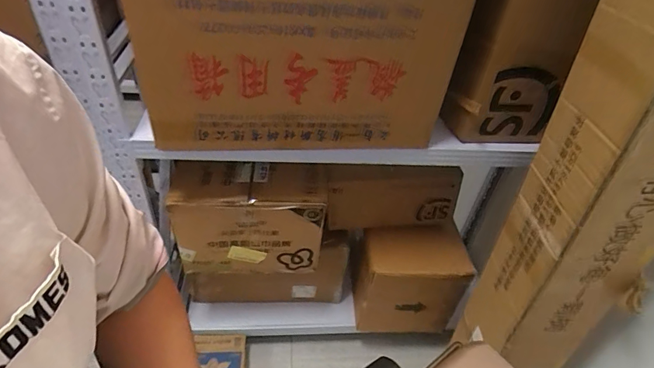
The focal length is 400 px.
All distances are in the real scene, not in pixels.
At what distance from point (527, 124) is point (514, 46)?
18.6 centimetres

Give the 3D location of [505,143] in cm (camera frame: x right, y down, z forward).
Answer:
(41.6, -9.3, 93.0)

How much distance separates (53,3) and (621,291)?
1.212 meters

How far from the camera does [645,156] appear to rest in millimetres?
591

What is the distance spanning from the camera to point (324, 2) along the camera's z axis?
2.151 feet

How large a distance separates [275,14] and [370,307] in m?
1.035

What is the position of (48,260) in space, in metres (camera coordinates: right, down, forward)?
(-0.149, 0.041, 0.214)

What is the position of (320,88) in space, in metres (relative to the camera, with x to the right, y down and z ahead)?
(-0.013, -0.184, 0.770)

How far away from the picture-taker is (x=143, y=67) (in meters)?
0.727

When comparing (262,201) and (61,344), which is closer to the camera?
(61,344)

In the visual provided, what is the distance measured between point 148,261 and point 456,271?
1027 millimetres

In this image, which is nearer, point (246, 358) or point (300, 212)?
point (300, 212)

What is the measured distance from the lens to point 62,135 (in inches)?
9.79

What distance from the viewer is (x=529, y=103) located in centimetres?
84.3

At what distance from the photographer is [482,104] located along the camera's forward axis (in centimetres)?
85.1

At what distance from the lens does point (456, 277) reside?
1.208 m

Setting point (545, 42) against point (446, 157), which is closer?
point (545, 42)

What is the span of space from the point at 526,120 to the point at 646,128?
31.6cm

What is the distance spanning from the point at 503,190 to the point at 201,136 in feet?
4.033

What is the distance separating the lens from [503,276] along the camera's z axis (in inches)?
37.82

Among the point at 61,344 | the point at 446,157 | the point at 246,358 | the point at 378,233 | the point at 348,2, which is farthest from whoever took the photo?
the point at 246,358

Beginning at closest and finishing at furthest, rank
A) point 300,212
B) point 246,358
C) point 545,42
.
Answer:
point 545,42 < point 300,212 < point 246,358

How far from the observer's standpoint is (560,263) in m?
0.755
